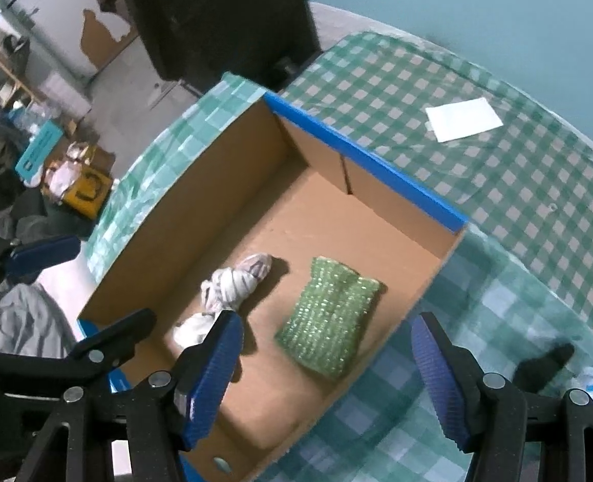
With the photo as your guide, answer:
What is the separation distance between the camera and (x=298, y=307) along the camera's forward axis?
0.311 metres

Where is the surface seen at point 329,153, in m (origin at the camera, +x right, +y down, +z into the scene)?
(0.030, -0.082, 0.287)

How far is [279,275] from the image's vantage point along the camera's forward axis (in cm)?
33.8

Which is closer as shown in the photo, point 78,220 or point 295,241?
point 295,241

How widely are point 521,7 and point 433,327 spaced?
76.4 cm

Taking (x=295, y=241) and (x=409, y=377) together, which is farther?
(x=295, y=241)

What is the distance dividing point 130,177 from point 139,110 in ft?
5.058

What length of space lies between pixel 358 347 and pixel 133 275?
9.42 inches

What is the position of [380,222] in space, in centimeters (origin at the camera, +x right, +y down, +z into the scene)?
(8.8, -1.9, 32.6)

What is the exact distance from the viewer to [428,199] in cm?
21.2

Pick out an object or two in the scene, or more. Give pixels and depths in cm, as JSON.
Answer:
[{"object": "bench", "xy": [534, 193], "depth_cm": 58.7}]

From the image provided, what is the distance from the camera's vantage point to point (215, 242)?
1.210 feet

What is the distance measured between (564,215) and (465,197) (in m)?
0.277

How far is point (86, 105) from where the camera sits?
1.824 m

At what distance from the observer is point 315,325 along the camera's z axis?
0.298 metres

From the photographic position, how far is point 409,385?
0.270 m

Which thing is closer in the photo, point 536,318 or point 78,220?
point 536,318

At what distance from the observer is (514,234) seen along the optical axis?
0.572 meters
